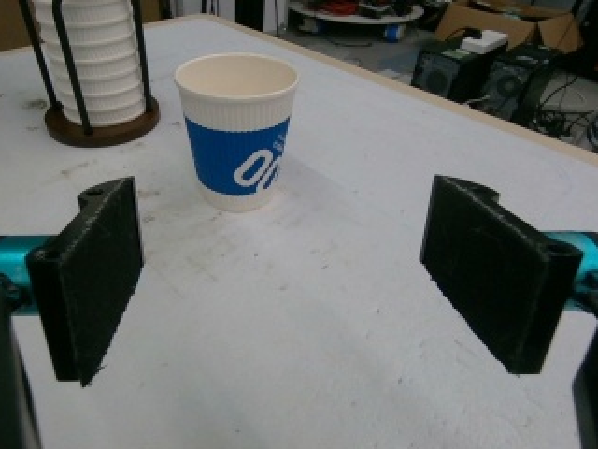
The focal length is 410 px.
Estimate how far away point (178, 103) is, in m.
0.438
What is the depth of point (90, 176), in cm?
32.9
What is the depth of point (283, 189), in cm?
32.1
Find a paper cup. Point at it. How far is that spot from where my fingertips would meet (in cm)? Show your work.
Where the fingertips would meet: at (282, 247), depth ~ 11.2 cm
Paper cup: at (238, 86), depth ~ 29.9 cm
Forward = object depth - fingertip depth = 29.9 - 11.2 = 18.7 cm
Right of the fingertips ~ -1.8 cm
Down from the fingertips ~ -10.7 cm
Straight-line distance = sqrt(forward**2 + right**2 + down**2) = sqrt(18.7**2 + (-1.8)**2 + (-10.7)**2) = 21.6 cm
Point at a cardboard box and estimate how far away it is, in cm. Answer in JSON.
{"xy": [531, 23], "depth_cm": 206.0}
